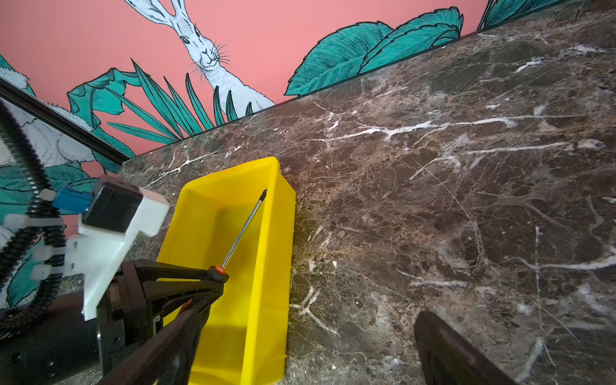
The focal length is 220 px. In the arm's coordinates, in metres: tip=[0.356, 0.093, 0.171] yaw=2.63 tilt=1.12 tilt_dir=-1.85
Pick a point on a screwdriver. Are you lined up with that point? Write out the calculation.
Screwdriver: at (217, 271)
Going straight down, the gripper lands at: (370, 340)
Gap right in the picture ~ -0.132 m
Gap up in the picture ~ 0.058 m
Picture right, in the arm's axes = (cos(yaw), sin(yaw)) = (cos(2.63), sin(2.63)) = (-0.872, 0.490)
Picture up, in the arm's axes = (-sin(yaw), cos(yaw)) = (-0.490, -0.872)
Move = gap right * picture right + gap up * picture up = -0.132 * (-0.872, 0.490) + 0.058 * (-0.490, -0.872) = (0.087, -0.115) m
New position = tip + move = (0.356, 0.093) + (0.087, -0.115) = (0.443, -0.022) m
Length of the move = sqrt(0.087**2 + (-0.115)**2) = 0.144 m
Lined up (within 0.02 m)? 0.144 >= 0.02, so no
